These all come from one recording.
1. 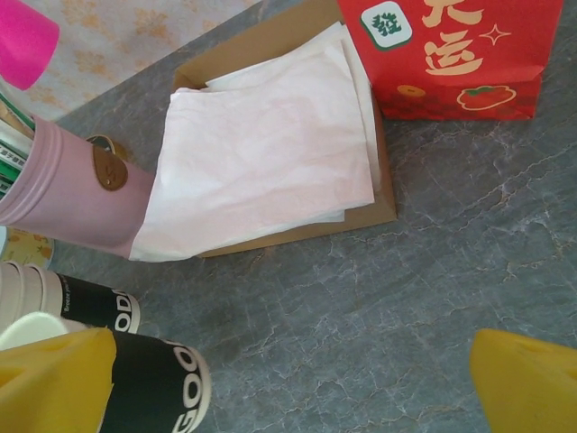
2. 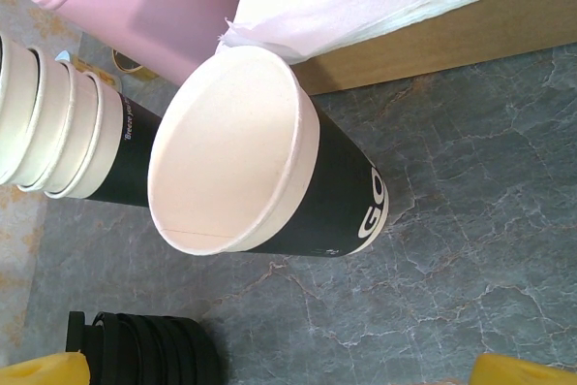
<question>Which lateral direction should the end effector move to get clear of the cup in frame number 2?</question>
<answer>Right.</answer>
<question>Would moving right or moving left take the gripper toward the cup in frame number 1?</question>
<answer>Left.</answer>
